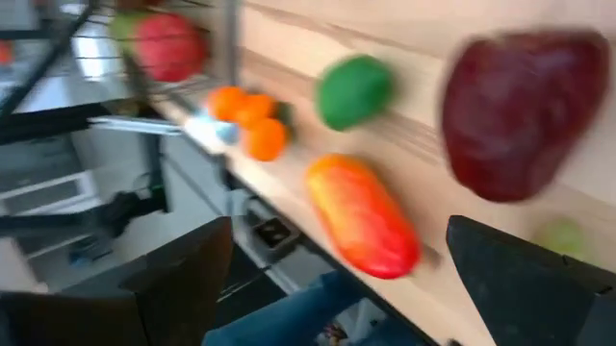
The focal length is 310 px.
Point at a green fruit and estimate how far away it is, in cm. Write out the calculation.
Pixel: (356, 86)
Opposite edges: (318, 108), (391, 72)
Size in pixels = √((391 − 318)² + (108 − 72)²) = 81 px
True size ≈ 5.6 cm
Depth = focal length × true size / size in pixels = 310 × 5.6 / 81 = 21.4 cm
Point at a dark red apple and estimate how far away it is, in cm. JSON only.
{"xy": [529, 80], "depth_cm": 12.3}
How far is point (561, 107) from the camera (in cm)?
12.6
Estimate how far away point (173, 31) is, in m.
0.358
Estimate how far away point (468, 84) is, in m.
0.146
